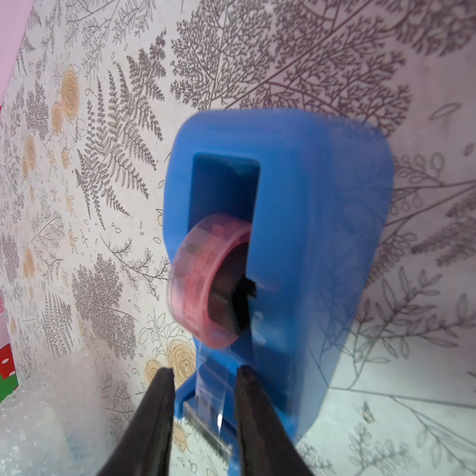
the tape dispenser at (300, 248) lateral offset from jaws = 21 mm right.
fingertips to the toothed cutter at (208, 432) = 1 mm right; 17 mm down; 5 mm back.
TCP to the tape strip at (208, 383) along tool axis = 9 mm.
Up/down to aim the gripper at the tape dispenser at (300, 248) (camera frame) = Up.
